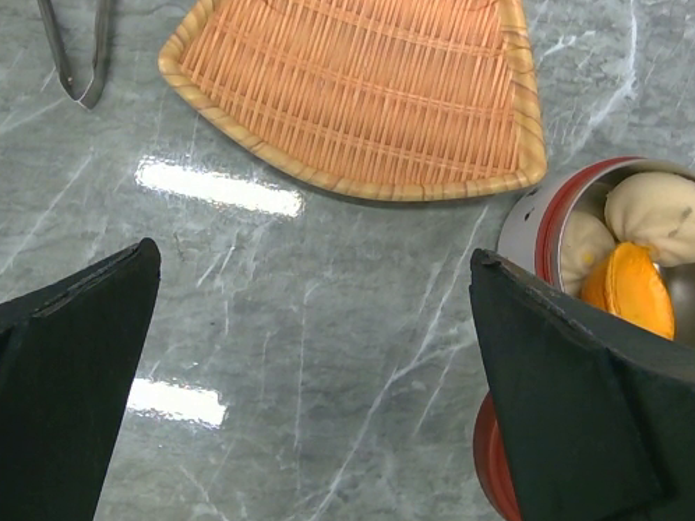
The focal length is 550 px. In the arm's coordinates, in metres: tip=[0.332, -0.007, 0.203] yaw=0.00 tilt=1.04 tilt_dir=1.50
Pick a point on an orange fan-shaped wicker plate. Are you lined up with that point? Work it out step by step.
Orange fan-shaped wicker plate: at (356, 49)
Spot straight below the gripper: (285, 267)
Gap right in the picture ≈ 0.040 m
Gap up in the picture ≈ 0.137 m
Picture right, in the arm's axes = (cos(yaw), sin(yaw)) = (cos(0.00), sin(0.00)) = (1.000, 0.000)
Picture up, in the arm's axes = (-sin(yaw), cos(yaw)) = (0.000, 1.000)
Move = gap right × picture right + gap up × picture up = 0.040 × (1.000, 0.000) + 0.137 × (0.000, 1.000) = (0.040, 0.137) m
Goal = tip + move = (0.332, -0.007) + (0.040, 0.137) = (0.372, 0.130) m
Distance to move = √(0.040² + 0.137²) = 0.143 m
Lined up (within 0.02 m)? 0.143 ≥ 0.02, so no
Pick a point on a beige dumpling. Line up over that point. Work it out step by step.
Beige dumpling: at (663, 211)
Spot straight below the gripper: (285, 267)
Gap right in the picture ≈ 0.191 m
Gap up in the picture ≈ 0.030 m
Picture right, in the arm's axes = (cos(yaw), sin(yaw)) = (cos(0.00), sin(0.00)) = (1.000, 0.000)
Picture up, in the arm's axes = (-sin(yaw), cos(yaw)) = (0.000, 1.000)
Move = gap right × picture right + gap up × picture up = 0.191 × (1.000, 0.000) + 0.030 × (0.000, 1.000) = (0.191, 0.030) m
Goal = tip + move = (0.332, -0.007) + (0.191, 0.030) = (0.523, 0.023) m
Distance to move = √(0.191² + 0.030²) = 0.193 m
Lined up before the move (within 0.02 m)? 0.193 ≥ 0.02, so no
